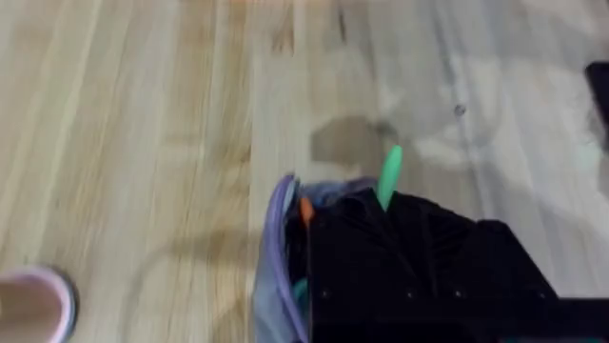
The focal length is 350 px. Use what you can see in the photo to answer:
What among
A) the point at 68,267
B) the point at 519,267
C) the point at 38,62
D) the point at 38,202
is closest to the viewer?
the point at 519,267

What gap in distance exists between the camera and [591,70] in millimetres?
403

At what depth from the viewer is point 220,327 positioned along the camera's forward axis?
290mm

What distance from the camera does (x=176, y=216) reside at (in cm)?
32.2

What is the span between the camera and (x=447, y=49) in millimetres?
413

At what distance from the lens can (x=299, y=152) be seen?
35.2cm

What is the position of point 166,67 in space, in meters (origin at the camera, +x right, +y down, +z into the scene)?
(-0.151, -0.120, 0.387)

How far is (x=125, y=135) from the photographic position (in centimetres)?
35.1

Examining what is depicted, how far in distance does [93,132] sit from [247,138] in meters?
0.16

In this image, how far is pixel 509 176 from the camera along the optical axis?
35.2 cm

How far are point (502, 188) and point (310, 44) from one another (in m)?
0.26

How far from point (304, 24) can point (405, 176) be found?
22.2 centimetres

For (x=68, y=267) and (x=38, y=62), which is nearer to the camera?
(x=68, y=267)

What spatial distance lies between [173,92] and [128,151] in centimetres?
7.8

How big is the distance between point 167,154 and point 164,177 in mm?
25

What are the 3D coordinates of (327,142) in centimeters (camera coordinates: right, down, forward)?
(2.7, -3.3, 35.8)

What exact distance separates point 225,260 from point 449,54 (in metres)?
0.34

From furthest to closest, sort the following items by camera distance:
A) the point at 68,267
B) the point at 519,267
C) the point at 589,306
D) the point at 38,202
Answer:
the point at 38,202 → the point at 68,267 → the point at 519,267 → the point at 589,306

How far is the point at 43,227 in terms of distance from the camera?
12.33 inches

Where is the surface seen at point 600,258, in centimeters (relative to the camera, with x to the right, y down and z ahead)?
(28.0, 7.8, 32.5)

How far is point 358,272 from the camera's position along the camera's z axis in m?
0.13

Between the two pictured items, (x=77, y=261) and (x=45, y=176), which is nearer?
(x=77, y=261)

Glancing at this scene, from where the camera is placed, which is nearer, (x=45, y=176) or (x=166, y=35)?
(x=45, y=176)
